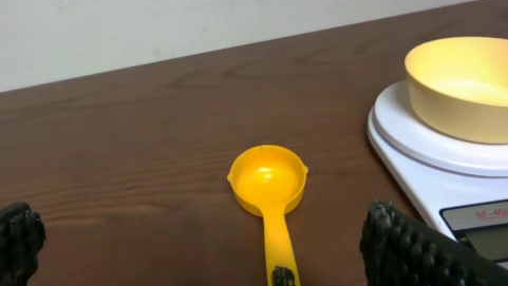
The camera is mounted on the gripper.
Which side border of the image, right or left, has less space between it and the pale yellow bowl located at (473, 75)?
right
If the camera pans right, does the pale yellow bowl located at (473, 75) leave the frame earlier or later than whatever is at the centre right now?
later
